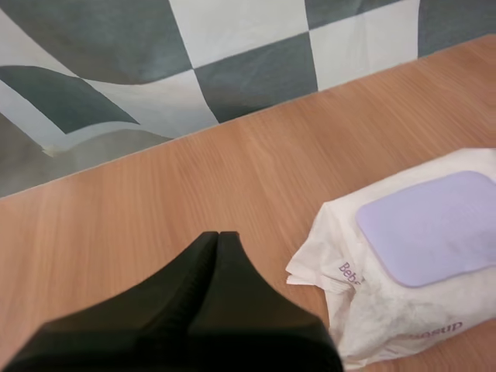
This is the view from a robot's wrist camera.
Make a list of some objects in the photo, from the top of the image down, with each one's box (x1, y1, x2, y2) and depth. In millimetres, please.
checkered curtain: [0, 0, 494, 149], 350 mm
white wet wipes pack: [286, 149, 496, 370], 194 mm

